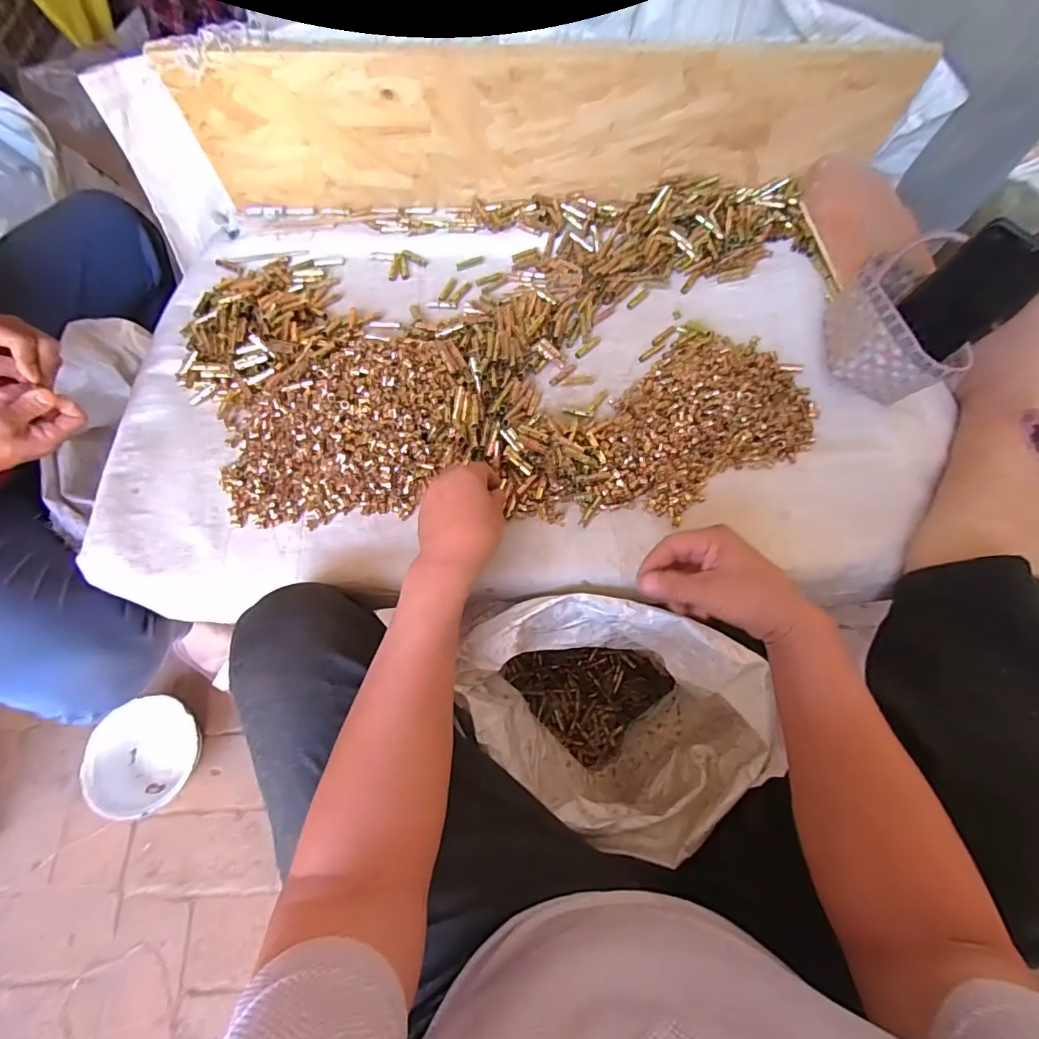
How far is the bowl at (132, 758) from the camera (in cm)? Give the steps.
Opposite edges: (139, 697), (139, 819)
Actual span ≈ 20.3 cm
Apparent span = 819 − 697 = 122 px
Focal length ≈ 490 px
Distance from the camera = focal length × actual span ÷ apparent span = 490 × 20.3 ÷ 122 = 81.5 cm
